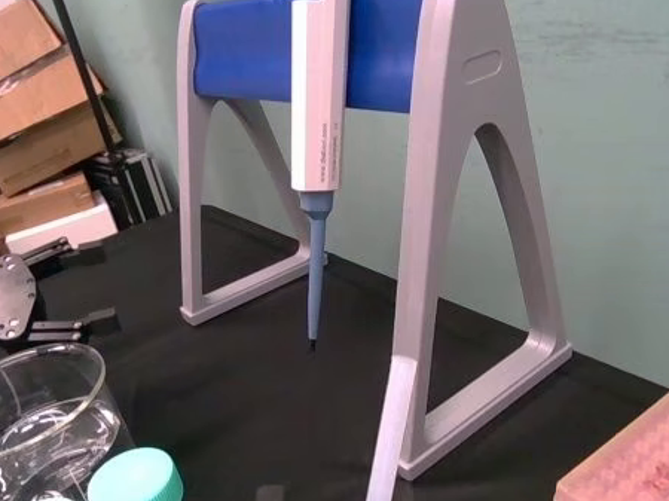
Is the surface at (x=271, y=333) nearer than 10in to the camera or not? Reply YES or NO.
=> NO
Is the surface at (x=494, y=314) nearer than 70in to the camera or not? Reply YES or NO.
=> YES
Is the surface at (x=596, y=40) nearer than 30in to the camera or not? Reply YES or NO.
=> YES
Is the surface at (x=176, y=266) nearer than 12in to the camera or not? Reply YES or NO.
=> NO
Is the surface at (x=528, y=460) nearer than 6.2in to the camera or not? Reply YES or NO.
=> NO
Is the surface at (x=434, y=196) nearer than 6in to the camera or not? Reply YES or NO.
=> NO
